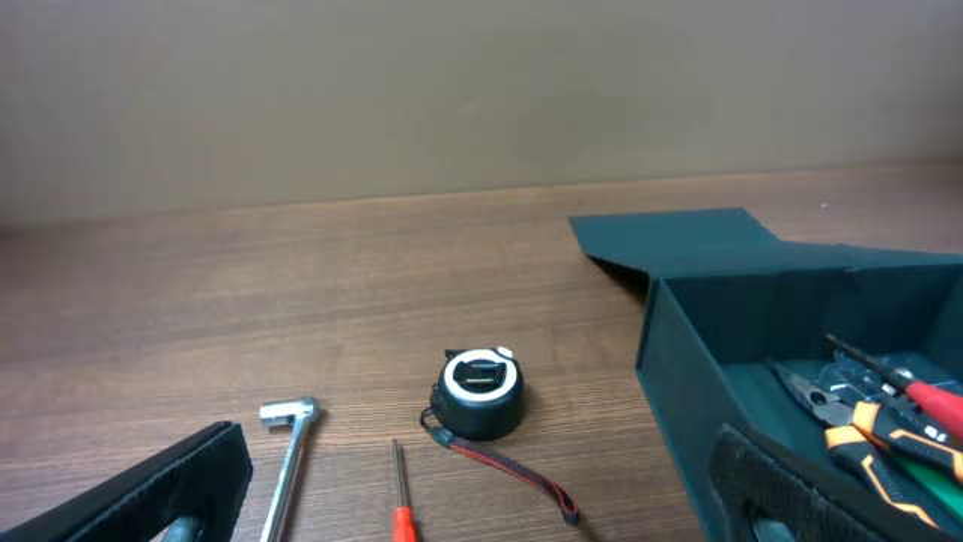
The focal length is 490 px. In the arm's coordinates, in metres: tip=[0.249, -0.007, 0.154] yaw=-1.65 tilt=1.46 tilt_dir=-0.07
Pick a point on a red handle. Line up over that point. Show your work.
Red handle: pixel (402, 520)
Going straight down, the gripper lands: below the image
Error right in the image ≈ -0.046 m
Error up in the image ≈ 0.077 m
Image right, in the arm's axes = (cos(yaw), sin(yaw)) = (cos(-1.65), sin(-1.65)) = (-0.079, -0.997)
Image up, in the arm's axes = (-sin(yaw), cos(yaw)) = (0.997, -0.079)
Move = error right × image right + error up × image up = -0.046 × (-0.079, -0.997) + 0.077 × (0.997, -0.079) = (0.080, 0.040) m
New position = tip + move = (0.249, -0.007) + (0.080, 0.040) = (0.329, 0.033) m
Distance to move = √(0.080² + 0.040²) = 0.089 m
Lined up to begin with (within 0.02 m)? 0.089 ≥ 0.02, so no
